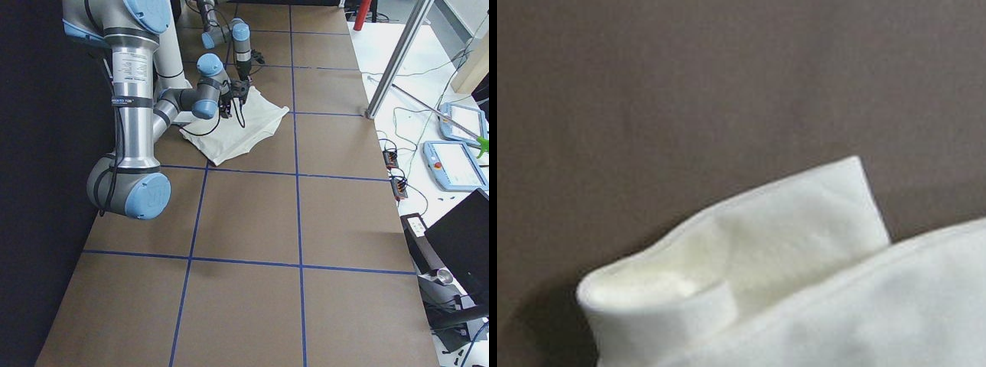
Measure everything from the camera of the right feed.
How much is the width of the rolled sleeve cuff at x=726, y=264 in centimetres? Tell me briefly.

Looks like 2.2cm.

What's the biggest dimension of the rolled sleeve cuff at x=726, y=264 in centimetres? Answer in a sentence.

It's 6.2cm long.

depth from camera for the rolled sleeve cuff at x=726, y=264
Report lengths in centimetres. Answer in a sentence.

The camera is 15.9cm from the rolled sleeve cuff at x=726, y=264.

